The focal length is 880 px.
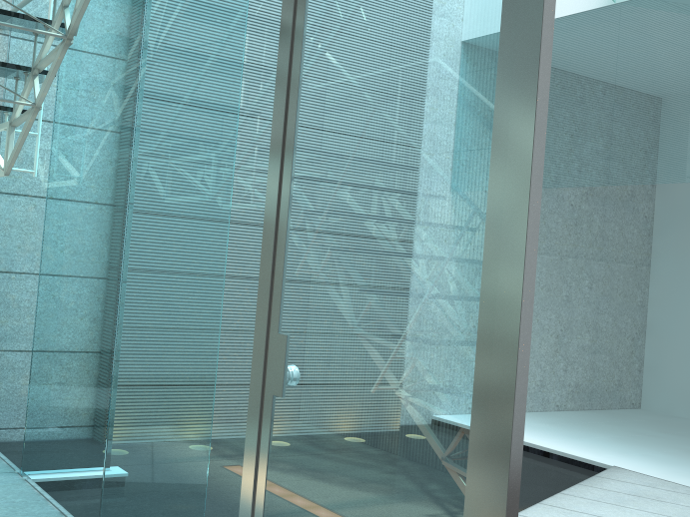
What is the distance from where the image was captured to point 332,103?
6.39 ft

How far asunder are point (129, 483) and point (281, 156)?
4.07 ft

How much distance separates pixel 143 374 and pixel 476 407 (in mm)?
1467

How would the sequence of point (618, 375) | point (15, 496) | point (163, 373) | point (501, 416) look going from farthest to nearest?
point (618, 375)
point (15, 496)
point (163, 373)
point (501, 416)

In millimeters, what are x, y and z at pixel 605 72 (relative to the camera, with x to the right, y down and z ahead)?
(1531, -1095, 5201)

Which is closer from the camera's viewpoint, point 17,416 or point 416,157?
point 416,157

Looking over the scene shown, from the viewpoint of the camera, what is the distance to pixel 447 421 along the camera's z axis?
1566 millimetres

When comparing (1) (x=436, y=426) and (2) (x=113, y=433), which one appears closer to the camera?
(1) (x=436, y=426)

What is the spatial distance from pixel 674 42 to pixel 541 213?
2135 millimetres

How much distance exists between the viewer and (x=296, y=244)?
203 cm

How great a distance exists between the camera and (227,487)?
7.27ft

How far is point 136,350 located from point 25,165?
165cm

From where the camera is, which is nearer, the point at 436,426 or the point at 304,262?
the point at 436,426

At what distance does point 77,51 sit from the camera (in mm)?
3509

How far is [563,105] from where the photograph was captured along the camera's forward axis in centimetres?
545

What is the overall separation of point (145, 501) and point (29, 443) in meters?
1.22

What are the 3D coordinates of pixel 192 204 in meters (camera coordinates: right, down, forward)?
(-0.44, -0.16, 2.51)

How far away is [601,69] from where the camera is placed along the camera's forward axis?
5230mm

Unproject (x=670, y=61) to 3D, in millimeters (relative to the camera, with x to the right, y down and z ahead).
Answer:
(1780, -1079, 4845)

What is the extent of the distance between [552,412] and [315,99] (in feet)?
17.6

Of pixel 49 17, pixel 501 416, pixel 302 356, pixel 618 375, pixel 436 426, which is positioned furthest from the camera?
pixel 618 375

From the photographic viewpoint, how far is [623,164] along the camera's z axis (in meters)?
5.05

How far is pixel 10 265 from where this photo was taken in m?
4.09
